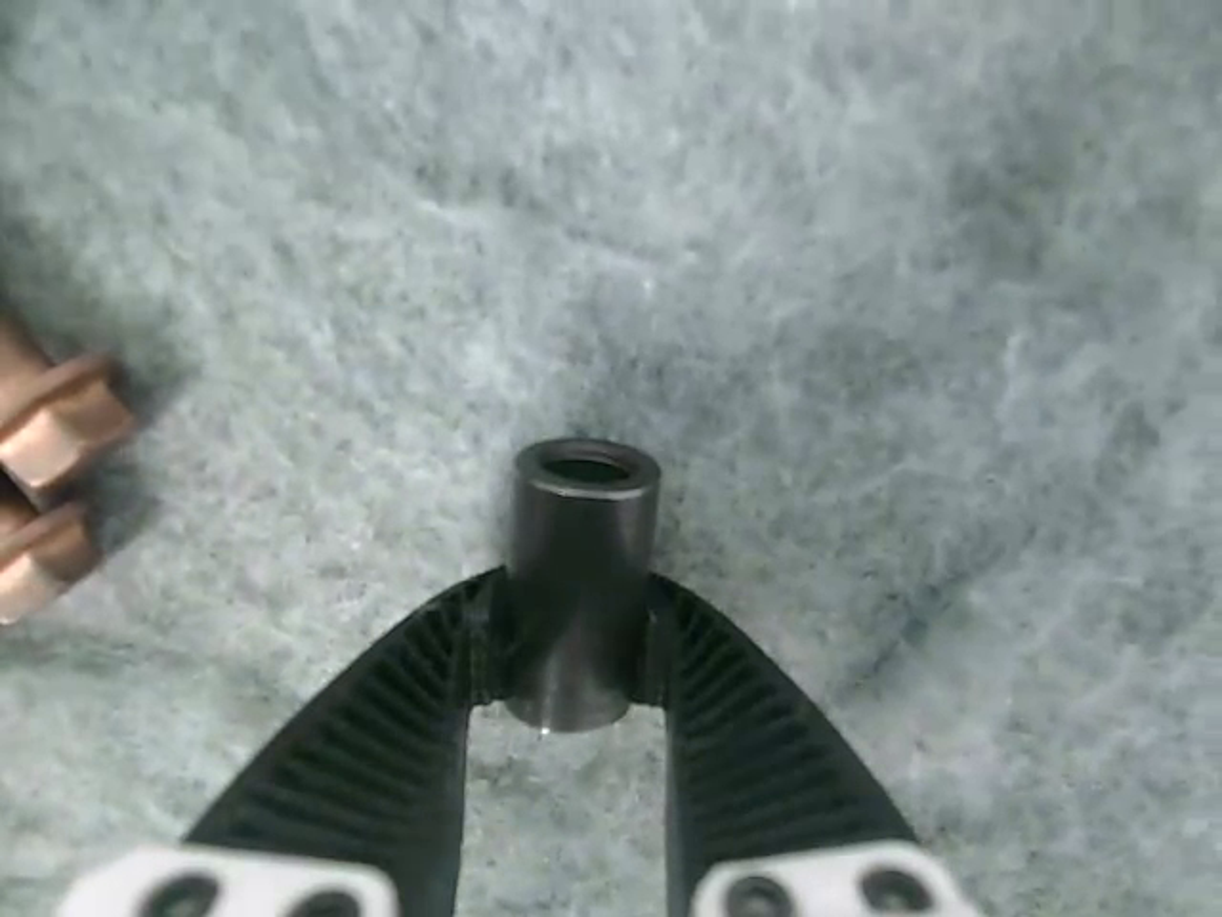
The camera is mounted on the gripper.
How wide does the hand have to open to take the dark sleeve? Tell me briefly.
Just about 0.017 metres.

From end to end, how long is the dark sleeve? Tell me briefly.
About 0.037 metres, I think.

